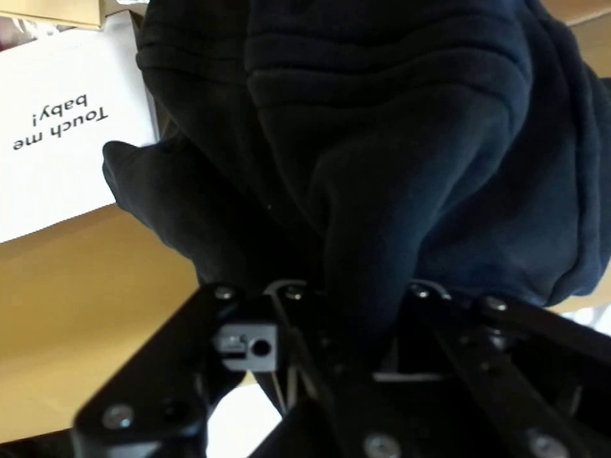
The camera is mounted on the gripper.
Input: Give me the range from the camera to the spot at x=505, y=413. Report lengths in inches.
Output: About 3.2 inches from the camera.
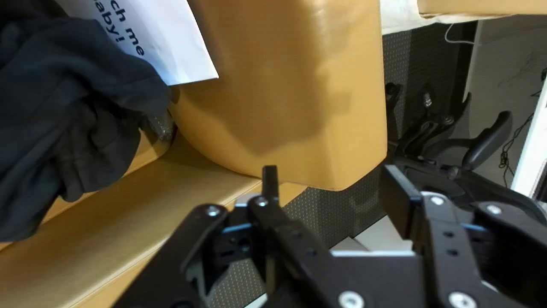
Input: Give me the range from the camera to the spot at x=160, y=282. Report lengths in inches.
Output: About 3.3 inches from the camera.
